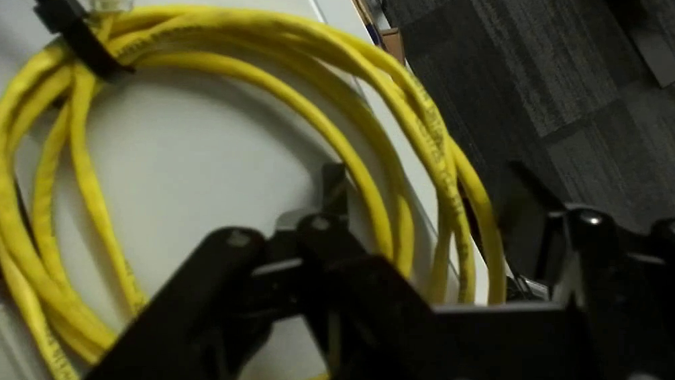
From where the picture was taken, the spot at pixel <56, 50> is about 159 mm away.
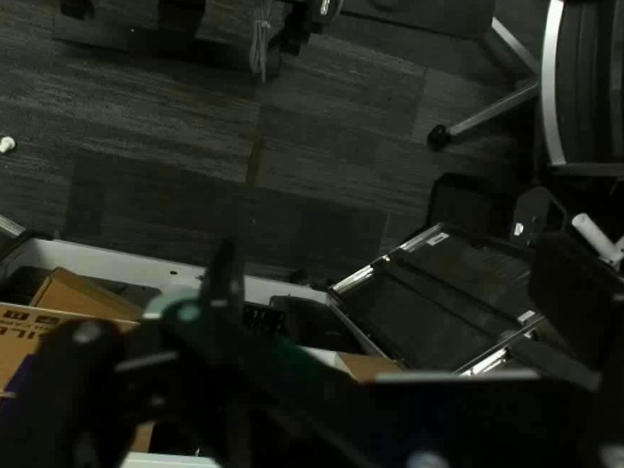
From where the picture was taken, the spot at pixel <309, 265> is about 2232 mm away.
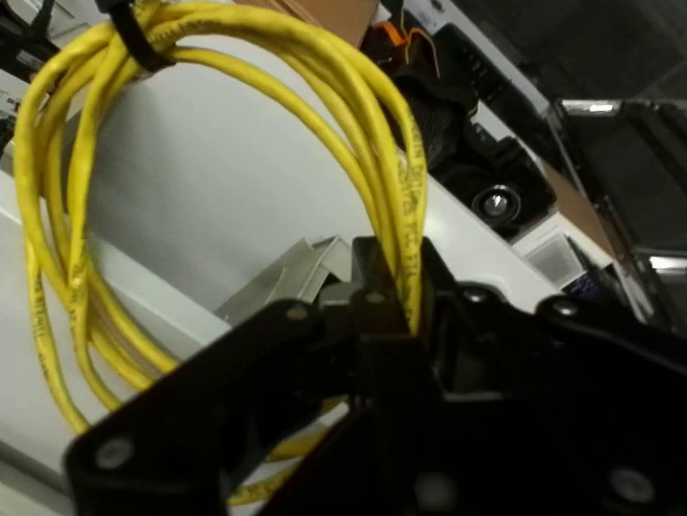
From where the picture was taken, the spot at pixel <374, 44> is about 812 mm away.
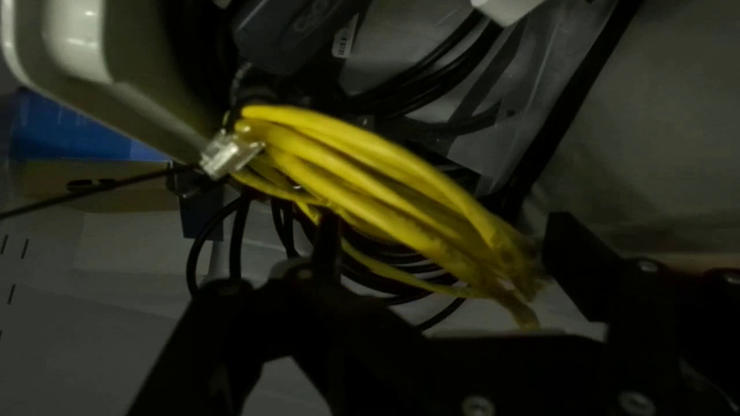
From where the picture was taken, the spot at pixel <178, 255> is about 364 mm away.
